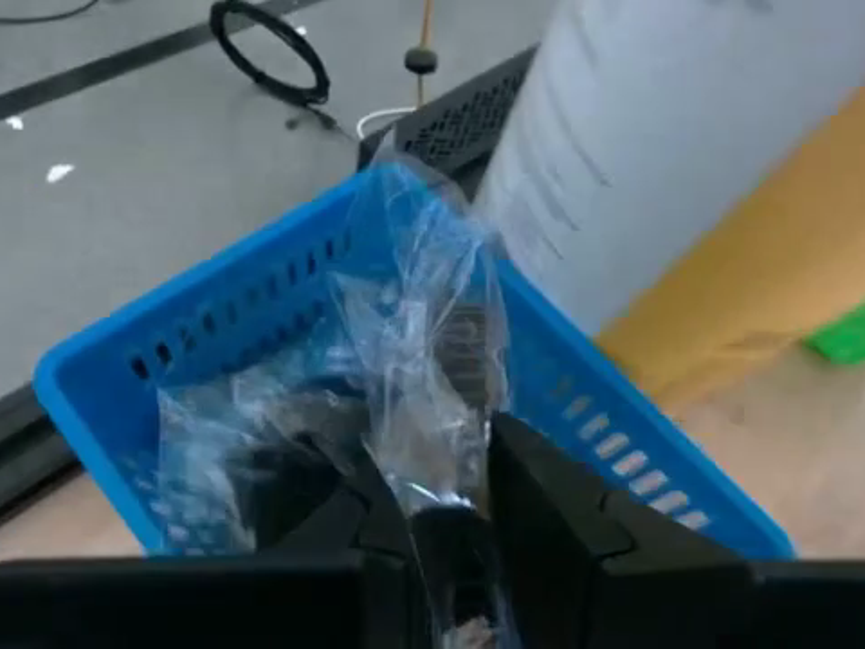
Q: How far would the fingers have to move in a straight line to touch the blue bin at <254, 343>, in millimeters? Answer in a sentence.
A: From the fingertips, the distance to the blue bin at <254, 343> comes to 92 millimeters.
